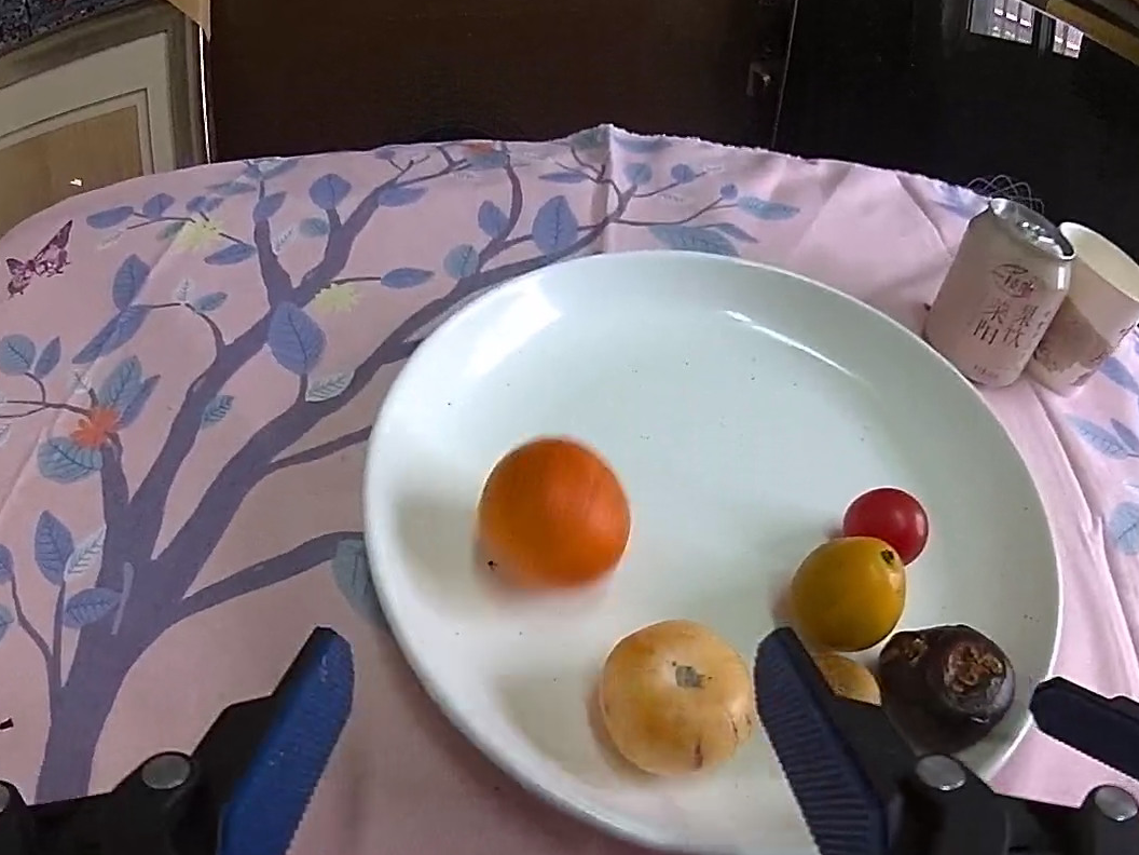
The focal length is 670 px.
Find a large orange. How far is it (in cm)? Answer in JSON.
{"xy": [552, 512], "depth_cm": 18.3}
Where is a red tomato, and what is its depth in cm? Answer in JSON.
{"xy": [894, 516], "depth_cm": 20.5}
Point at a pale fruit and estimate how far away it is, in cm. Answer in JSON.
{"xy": [672, 692], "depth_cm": 15.9}
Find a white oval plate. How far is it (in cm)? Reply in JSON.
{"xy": [744, 399], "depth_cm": 27.6}
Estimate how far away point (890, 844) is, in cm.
6.3
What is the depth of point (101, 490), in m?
0.23
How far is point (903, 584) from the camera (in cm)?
18.3
